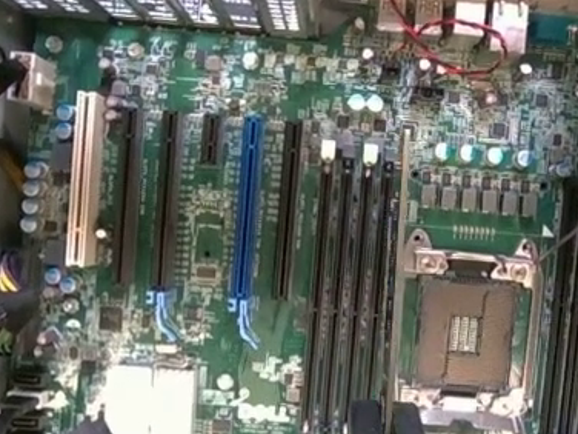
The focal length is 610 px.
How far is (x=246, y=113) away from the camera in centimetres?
31.0

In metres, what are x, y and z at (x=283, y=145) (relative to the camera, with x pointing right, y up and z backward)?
(-0.002, 0.036, -0.308)

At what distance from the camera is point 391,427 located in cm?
13.8

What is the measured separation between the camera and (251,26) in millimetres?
302

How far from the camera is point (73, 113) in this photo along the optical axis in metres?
0.307

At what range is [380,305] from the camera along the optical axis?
30.3 cm

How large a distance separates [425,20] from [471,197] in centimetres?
8.8

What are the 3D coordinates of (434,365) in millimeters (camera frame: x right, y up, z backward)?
(74, -76, -302)

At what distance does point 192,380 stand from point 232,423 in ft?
0.100

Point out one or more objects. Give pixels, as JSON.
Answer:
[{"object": "ram", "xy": [397, 257]}]

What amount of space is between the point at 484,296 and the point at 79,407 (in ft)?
0.708

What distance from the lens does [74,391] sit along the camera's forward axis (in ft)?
1.031

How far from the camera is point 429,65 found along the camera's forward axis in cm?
29.3

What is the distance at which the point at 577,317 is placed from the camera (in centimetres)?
29.6

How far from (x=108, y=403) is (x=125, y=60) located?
0.173m
